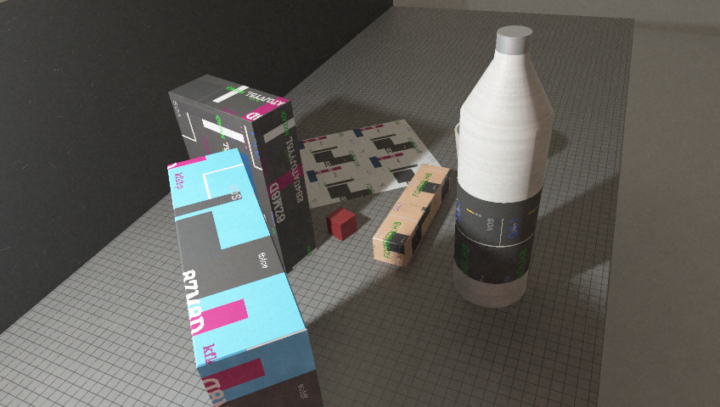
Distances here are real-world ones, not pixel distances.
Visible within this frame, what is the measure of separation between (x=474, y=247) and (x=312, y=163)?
1.323ft

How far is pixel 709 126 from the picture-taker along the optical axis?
2127mm

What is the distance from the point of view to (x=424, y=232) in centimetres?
71.8

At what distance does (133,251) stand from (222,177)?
0.427 m

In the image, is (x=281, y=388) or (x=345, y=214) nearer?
(x=281, y=388)

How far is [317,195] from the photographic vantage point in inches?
31.97

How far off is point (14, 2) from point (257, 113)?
0.304 meters

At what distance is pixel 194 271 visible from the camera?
0.306 meters

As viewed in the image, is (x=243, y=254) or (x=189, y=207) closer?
(x=243, y=254)

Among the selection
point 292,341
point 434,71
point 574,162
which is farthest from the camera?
point 434,71

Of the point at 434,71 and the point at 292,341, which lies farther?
the point at 434,71

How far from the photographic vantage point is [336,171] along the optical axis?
2.828ft

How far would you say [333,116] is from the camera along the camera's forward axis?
102.1 cm

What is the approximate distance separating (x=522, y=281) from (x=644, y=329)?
0.981 metres

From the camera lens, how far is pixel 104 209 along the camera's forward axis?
74.0cm

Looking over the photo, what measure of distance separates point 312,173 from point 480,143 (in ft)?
1.395

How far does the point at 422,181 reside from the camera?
0.755 metres

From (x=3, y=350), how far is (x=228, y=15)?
612 millimetres

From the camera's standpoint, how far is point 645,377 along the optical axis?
1.250 m

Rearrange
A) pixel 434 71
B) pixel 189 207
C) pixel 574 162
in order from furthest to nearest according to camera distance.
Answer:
pixel 434 71
pixel 574 162
pixel 189 207

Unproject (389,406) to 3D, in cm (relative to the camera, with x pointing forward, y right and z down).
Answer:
(51.6, 2.9, 20.3)

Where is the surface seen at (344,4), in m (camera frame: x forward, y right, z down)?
(1.285, -0.039, -0.495)

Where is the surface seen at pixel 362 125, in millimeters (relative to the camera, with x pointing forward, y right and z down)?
(984, 6, -150)
